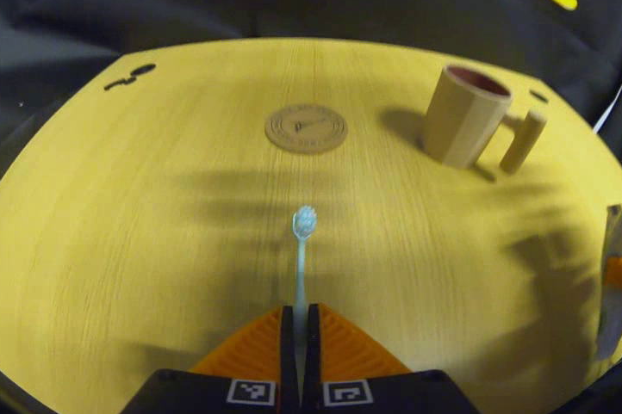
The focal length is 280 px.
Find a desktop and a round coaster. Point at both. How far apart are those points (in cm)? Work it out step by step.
Desktop: pixel (114, 218), depth ~ 21.4 cm
Round coaster: pixel (307, 127), depth ~ 30.2 cm
Offset in the image plane ~ 21.2 cm
Depth offset = 30.2 - 21.4 = 8.8 cm
Distance = sqrt(offset in the image plane**2 + depth offset**2) = sqrt(21.2**2 + 8.8**2) = 23.0 cm
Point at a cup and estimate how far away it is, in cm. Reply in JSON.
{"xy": [463, 115], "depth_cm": 21.5}
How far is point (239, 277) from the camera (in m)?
0.187
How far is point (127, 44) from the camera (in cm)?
47.5
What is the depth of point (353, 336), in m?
0.103
